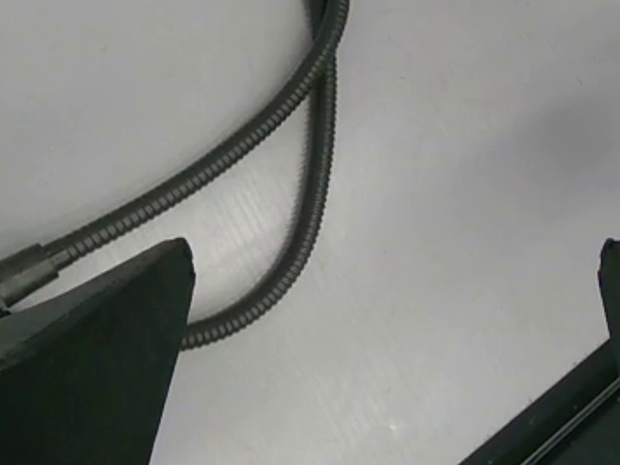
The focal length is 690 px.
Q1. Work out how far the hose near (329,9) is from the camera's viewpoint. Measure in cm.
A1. About 39.3 centimeters.

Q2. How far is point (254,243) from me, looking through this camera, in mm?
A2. About 382 millimeters.

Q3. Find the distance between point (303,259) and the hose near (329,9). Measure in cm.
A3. About 14.5 centimeters.

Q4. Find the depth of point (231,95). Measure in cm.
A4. About 38.6 centimeters.

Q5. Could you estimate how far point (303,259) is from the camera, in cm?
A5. About 37.9 centimeters.

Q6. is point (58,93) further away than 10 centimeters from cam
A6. Yes.

